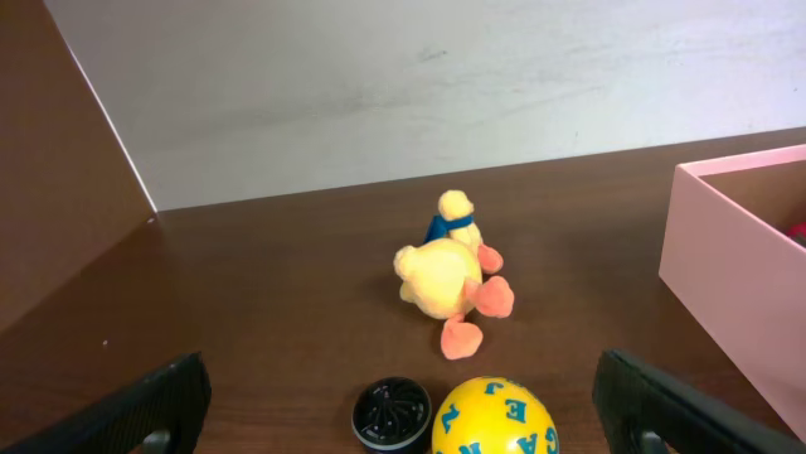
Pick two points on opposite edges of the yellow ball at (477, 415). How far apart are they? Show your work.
Physical size ≈ 6.0 cm
Endpoints: (436, 415), (549, 415)
Size in pixels = 549 − 436 = 113 px
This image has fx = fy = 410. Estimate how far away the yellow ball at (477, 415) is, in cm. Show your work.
Distance = focal length × physical size ÷ size in pixels = 410 × 6.0 ÷ 113 = 21.8 cm
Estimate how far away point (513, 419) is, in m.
0.207
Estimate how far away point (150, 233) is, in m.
0.644
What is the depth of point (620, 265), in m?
0.372
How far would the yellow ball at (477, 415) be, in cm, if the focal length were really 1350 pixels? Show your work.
Distance = focal length × physical size ÷ size in pixels = 1350 × 6.0 ÷ 113 = 71.7 cm
